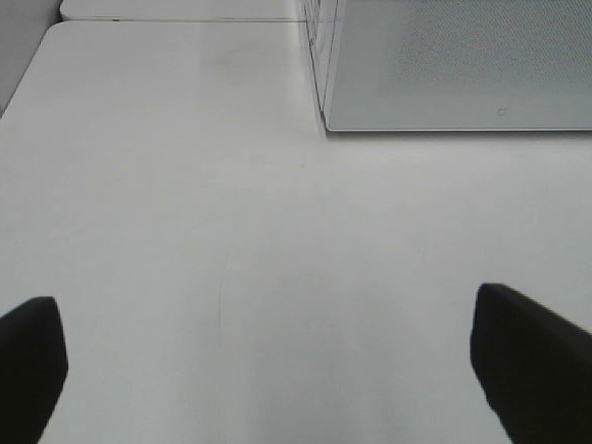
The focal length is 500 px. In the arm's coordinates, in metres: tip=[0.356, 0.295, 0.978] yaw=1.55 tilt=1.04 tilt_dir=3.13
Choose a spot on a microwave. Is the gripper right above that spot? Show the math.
Microwave: at (449, 49)
Going straight down, the gripper lands: below the image
Gap right in the image ≈ 0.170 m
Gap up in the image ≈ 0.339 m
Image right, in the arm's axes = (cos(yaw), sin(yaw)) = (cos(1.55), sin(1.55)) = (0.021, 1.000)
Image up, in the arm's axes = (-sin(yaw), cos(yaw)) = (-1.000, 0.021)
Move = gap right × image right + gap up × image up = 0.170 × (0.021, 1.000) + 0.339 × (-1.000, 0.021) = (-0.335, 0.177) m
Goal = tip + move = (0.356, 0.295) + (-0.335, 0.177) = (0.021, 0.472) m
Distance to move = √((-0.335)² + 0.177²) = 0.379 m
Lined up (within 0.02 m)? 0.379 ≥ 0.02, so no
